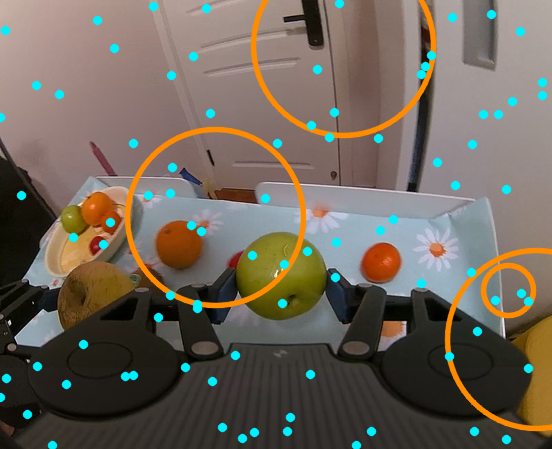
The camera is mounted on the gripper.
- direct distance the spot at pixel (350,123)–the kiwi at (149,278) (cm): 109.1
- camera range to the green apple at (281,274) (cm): 11.9
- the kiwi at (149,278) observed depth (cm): 24.4
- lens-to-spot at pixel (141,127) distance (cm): 105.9
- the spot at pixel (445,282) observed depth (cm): 21.3
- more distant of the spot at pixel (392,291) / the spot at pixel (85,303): spot at pixel (392,291)
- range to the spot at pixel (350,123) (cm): 110.7
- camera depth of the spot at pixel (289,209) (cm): 32.6
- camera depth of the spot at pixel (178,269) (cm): 28.8
